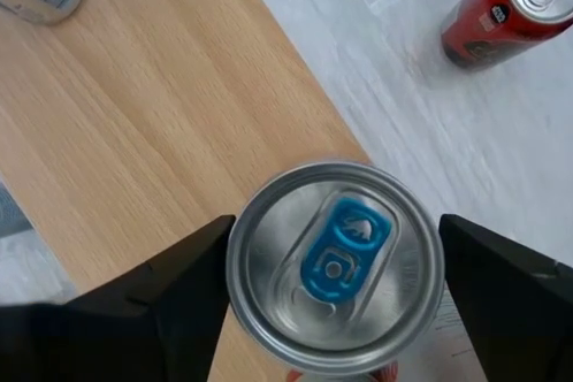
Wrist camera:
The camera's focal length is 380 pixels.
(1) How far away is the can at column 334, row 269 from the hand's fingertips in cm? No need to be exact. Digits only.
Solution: 2
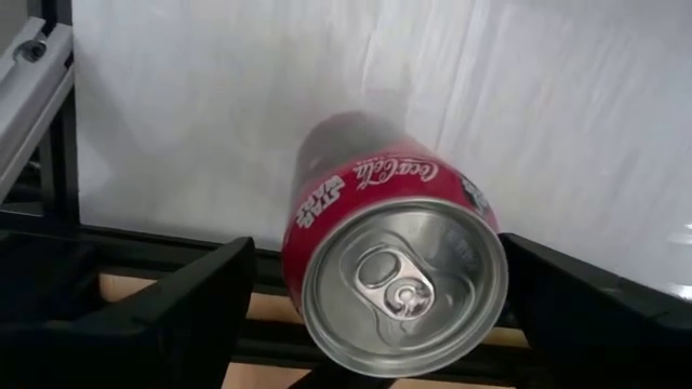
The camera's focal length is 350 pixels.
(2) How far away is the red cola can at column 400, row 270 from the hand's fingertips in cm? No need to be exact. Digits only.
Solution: 2
